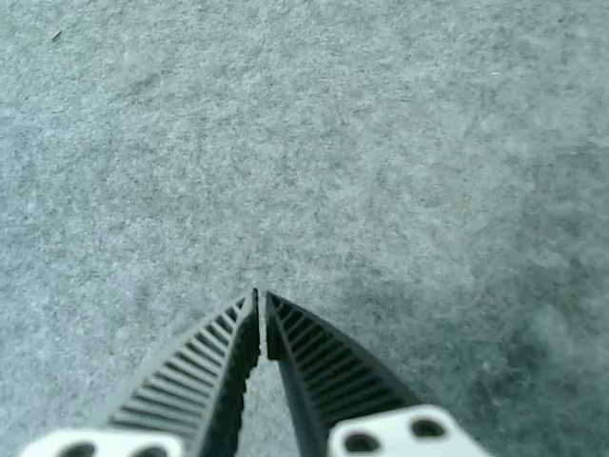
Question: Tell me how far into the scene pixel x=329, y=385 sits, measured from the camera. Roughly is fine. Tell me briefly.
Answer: It's roughly 9 cm from the lens.

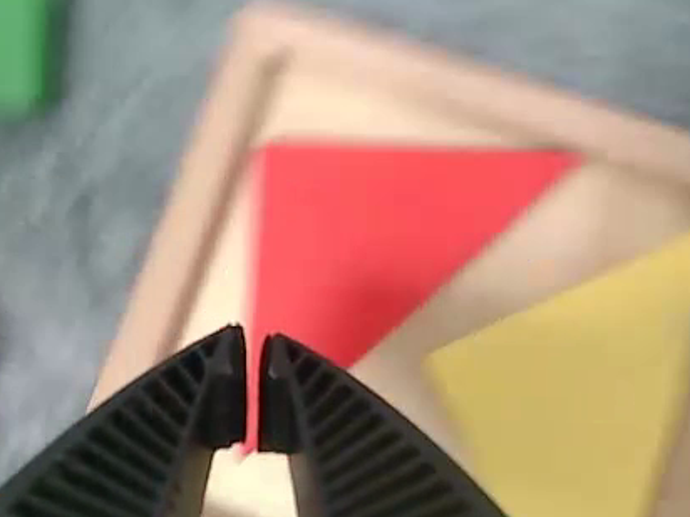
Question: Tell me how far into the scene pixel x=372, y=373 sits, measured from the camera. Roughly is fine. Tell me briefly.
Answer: It's roughly 17 cm from the lens.

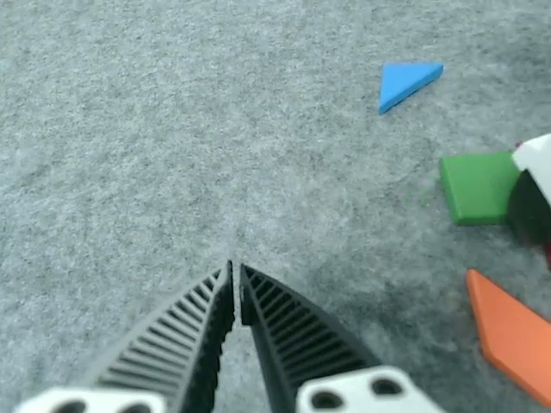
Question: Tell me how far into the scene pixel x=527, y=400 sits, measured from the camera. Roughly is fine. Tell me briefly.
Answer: It's roughly 15 cm from the lens.

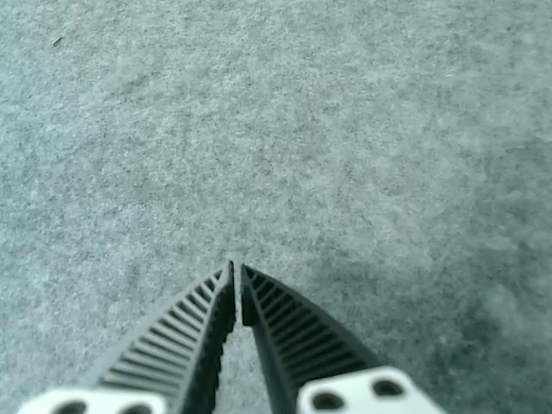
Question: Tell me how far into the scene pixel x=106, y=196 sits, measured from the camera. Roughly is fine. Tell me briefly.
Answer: It's roughly 22 cm from the lens.

